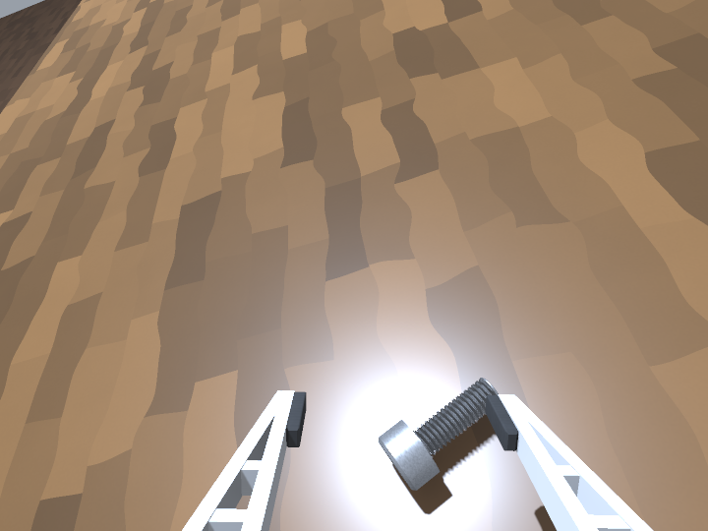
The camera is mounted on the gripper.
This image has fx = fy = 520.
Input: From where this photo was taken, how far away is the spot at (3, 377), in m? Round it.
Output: 0.21 m
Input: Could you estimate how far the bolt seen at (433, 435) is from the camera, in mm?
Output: 128 mm
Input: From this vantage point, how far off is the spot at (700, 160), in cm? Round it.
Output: 17 cm
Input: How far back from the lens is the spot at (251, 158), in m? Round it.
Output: 0.26 m
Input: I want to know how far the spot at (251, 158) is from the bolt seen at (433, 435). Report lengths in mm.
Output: 175 mm
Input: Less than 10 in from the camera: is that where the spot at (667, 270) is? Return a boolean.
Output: True
